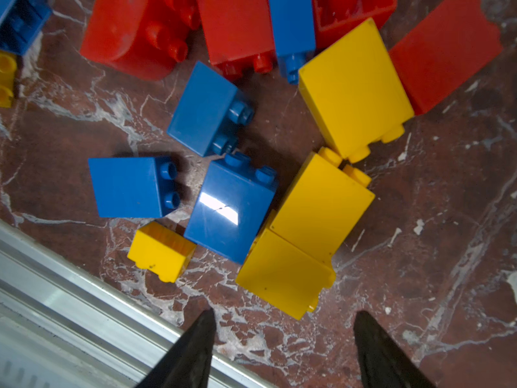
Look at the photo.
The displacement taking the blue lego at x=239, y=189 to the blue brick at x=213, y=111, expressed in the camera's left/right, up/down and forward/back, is 0.4 inches to the left, 1.2 inches up and 0.3 inches back.
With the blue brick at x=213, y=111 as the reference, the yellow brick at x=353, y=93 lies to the right in the picture.
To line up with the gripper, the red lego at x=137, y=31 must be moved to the right in this image.
